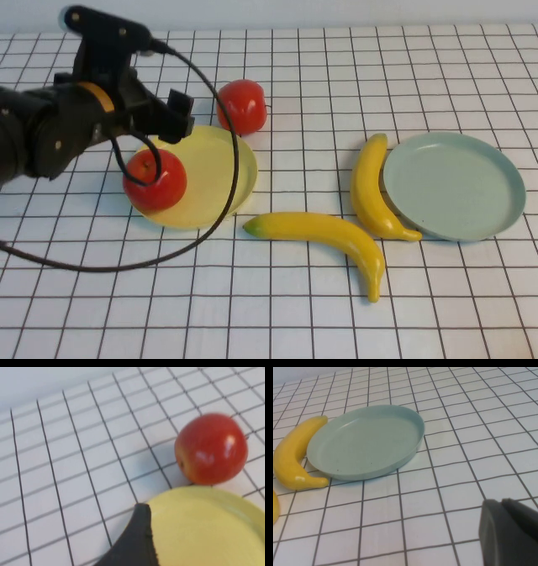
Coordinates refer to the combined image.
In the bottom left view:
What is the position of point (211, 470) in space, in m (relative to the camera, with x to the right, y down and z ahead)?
(0.090, 0.001, 0.281)

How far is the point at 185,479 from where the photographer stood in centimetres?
34.0

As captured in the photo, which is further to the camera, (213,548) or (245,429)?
(245,429)

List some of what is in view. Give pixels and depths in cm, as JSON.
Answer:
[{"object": "yellow plate", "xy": [207, 528], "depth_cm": 29.9}]

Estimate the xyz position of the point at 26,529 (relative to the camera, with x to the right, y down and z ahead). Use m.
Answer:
(-0.141, 0.081, 0.341)

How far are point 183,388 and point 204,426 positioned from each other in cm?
17.4

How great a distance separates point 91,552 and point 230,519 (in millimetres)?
173

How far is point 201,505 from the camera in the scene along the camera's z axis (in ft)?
1.023

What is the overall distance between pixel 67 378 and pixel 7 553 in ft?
1.039

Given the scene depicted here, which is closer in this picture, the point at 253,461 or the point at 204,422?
the point at 204,422

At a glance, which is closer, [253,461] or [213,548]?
[213,548]

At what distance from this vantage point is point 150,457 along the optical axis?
370 millimetres

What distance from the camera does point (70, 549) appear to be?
1.039 feet

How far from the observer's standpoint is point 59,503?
0.354 m

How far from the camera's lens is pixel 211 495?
309 mm

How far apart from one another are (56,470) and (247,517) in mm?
270

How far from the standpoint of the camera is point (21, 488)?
0.377 meters

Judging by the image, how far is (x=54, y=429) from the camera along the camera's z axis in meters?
0.430
